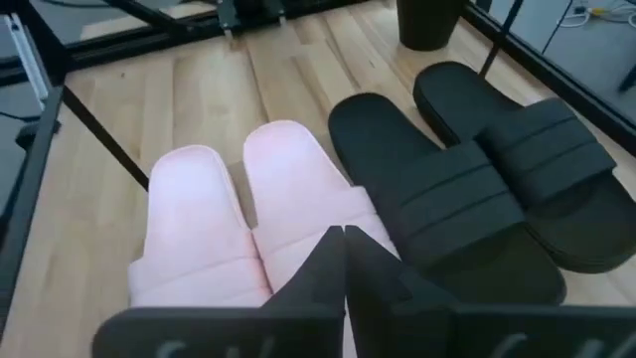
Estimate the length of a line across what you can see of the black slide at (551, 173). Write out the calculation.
Actual span ≈ 24.6 cm
Opposite edges: (448, 63), (629, 257)
Span in the image = √((629 - 448)² + (257 - 63)²) = 265 px
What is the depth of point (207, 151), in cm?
31.7
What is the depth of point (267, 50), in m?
0.581
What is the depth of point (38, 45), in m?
0.553
